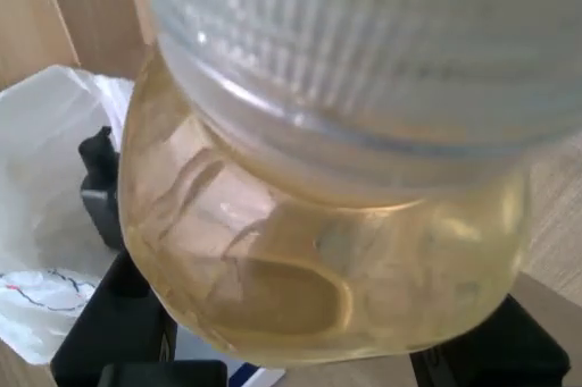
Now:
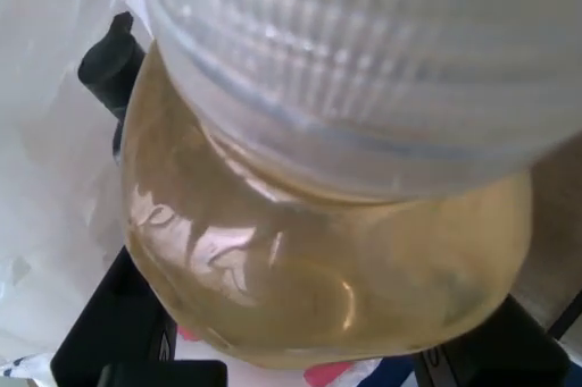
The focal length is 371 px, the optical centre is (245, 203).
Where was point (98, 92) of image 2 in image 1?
[87, 163]
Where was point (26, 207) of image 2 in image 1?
[2, 209]
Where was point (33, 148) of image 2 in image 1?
[14, 175]
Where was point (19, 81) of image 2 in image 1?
[24, 136]
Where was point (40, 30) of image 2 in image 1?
[48, 113]
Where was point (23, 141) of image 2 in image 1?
[10, 169]
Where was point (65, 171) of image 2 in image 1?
[29, 195]
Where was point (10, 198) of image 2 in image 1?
out of view
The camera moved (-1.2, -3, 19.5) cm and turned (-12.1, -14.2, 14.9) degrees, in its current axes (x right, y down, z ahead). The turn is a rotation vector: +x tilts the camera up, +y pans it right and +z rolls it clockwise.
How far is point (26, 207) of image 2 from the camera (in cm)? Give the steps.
Same point in image 1: (2, 209)
Lens distortion: small
With the camera's turn undone = (2, 209) rotated by (12.1, 14.2, -14.9) degrees = (115, 179)
Parallax in x = 115 - 26 = 89 px
Pixels from centre = 115 - 245 = -130 px
Depth = (focal length × move right - pixels from centre × move ahead) / parallax = (371 × (-1.2) - (-130) × 19.5) / 89 = (-445.2 - (-2535)) / 89 = 2089.8 / 89 = 23.5 cm
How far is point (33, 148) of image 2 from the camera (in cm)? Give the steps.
Same point in image 1: (14, 175)
Lens distortion: small
With the camera's turn undone = (14, 175) rotated by (12.1, 14.2, -14.9) degrees = (113, 147)
Parallax in x = 113 - 33 = 80 px
Pixels from centre = 113 - 245 = -132 px
Depth = (focal length × move right - pixels from centre × move ahead) / parallax = (371 × (-1.2) - (-132) × 19.5) / 80 = (-445.2 - (-2574)) / 80 = 2128.8 / 80 = 26.6 cm
